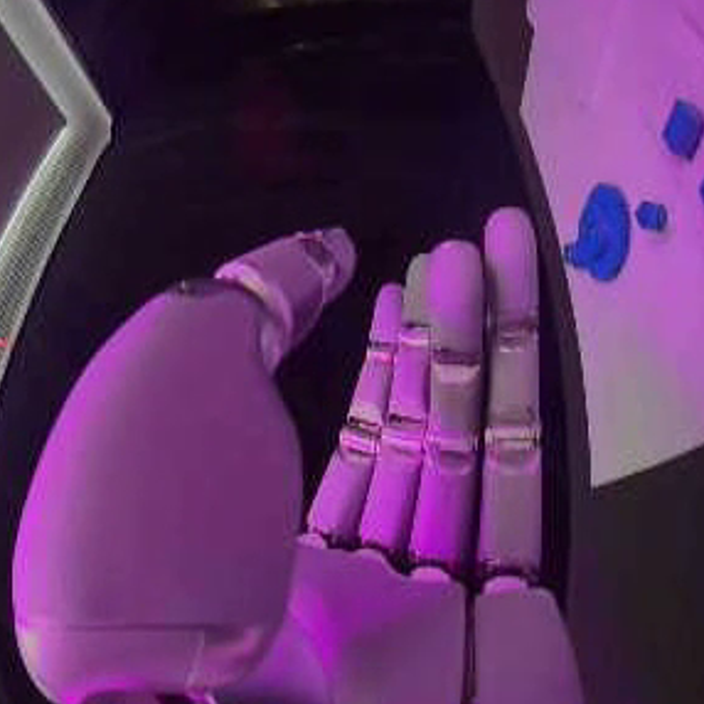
Where along the depth axis is the spot at (25, 109), counting from the camera (millimeters)? Roughly is fine.
Answer: ~905 millimetres
Depth estimate for the spot at (77, 102), please. [millimeters] Roughly is fine.
Answer: ~1195 millimetres
Looking at this photo, what's the depth of the spot at (40, 264) (millimeters)? Roughly is fine.
Answer: ~1072 millimetres
How far is the spot at (28, 104) from me, looking through this camera (millimeters)? Roughly is fine.
Answer: ~911 millimetres
What distance is the spot at (52, 185) from the camera at (millimeters)? Roughly is fine.
Answer: ~1114 millimetres
Find out if the spot at (50, 188) is farther than 2000 millimetres from the camera
Answer: no
